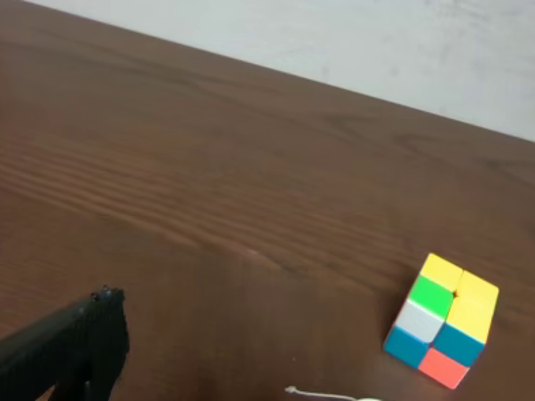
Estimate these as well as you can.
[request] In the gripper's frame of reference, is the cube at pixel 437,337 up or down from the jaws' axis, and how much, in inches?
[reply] 5.4 down
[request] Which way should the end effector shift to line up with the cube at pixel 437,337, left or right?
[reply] right
